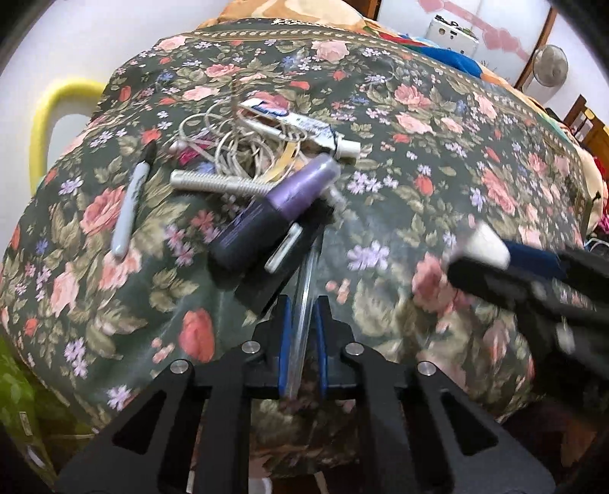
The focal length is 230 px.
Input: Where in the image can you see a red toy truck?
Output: No red toy truck in view, so I can't say.
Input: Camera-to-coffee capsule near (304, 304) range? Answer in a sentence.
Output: I can't tell, because I don't see any coffee capsule.
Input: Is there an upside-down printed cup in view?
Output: no
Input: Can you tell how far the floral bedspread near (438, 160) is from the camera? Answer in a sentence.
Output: Its depth is about 19.7 centimeters.
